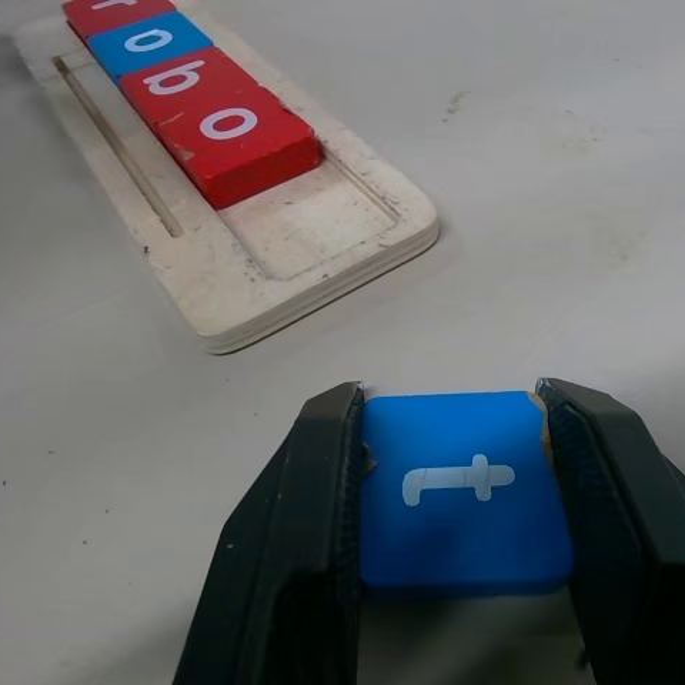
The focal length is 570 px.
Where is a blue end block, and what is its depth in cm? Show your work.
Location: (464, 520)
Edges: (459, 394), (468, 593)
Apparent span = sqrt((468 - 459)^2 + (593 - 394)^2) = 199 px
Physical span: about 3.1 cm
Distance = focal length * physical span / apparent span = 570 * 3.1 / 199 = 8.9 cm
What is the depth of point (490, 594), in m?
0.078
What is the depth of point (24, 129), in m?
0.162
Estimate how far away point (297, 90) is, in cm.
15.8
